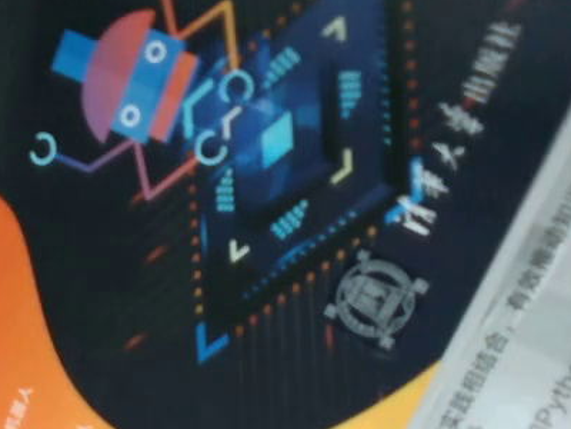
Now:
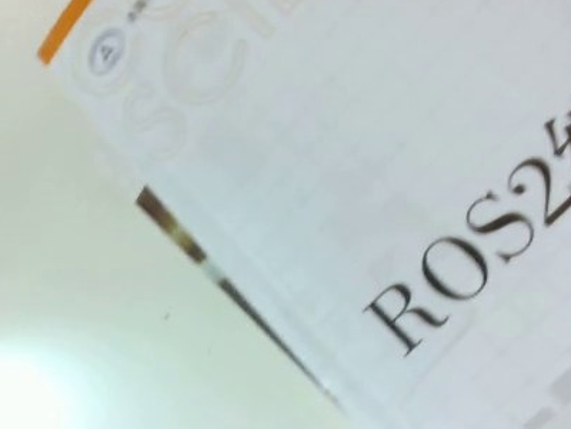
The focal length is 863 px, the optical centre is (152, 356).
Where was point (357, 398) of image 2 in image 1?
out of view
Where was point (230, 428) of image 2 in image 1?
out of view
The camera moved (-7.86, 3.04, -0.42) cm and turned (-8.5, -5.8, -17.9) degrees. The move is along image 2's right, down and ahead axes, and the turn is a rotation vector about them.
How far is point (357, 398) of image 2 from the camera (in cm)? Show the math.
Same point in image 1: out of view, so can't triangulate
Depth ≈ 23.7 cm
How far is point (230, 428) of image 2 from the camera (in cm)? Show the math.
Same point in image 1: out of view, so can't triangulate
Depth ≈ 26.8 cm
